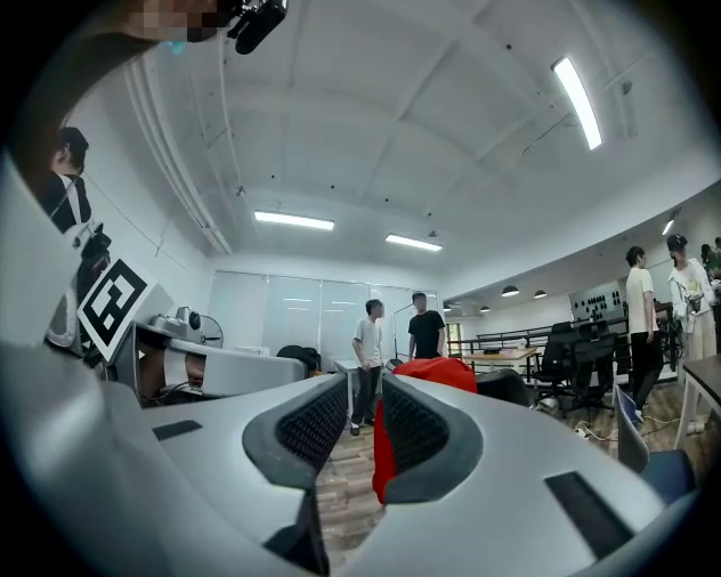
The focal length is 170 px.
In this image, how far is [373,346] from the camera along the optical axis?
7.620ft

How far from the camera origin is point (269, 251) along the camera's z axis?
11.170 feet

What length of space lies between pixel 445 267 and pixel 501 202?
2.224 metres

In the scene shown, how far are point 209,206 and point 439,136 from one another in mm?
4039

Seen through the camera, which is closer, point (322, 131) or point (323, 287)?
point (322, 131)

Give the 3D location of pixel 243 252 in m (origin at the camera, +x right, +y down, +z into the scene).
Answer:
(-2.475, -0.757, 3.206)

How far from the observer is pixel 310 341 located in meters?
3.197

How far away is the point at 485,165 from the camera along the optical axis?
7.215ft

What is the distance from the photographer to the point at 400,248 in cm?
419.1

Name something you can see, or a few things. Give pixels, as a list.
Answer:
- clothing (436,367)

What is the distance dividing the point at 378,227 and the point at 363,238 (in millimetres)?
474

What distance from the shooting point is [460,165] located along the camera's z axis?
2310mm

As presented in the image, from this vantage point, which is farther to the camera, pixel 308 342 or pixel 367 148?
pixel 308 342

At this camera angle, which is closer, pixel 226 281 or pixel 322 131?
pixel 322 131

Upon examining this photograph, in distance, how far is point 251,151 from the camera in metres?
1.984

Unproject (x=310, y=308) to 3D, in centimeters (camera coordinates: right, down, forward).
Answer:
(-99.9, 40.3, 338.1)

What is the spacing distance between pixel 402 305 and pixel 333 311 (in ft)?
5.326

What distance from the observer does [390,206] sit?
3.338 m
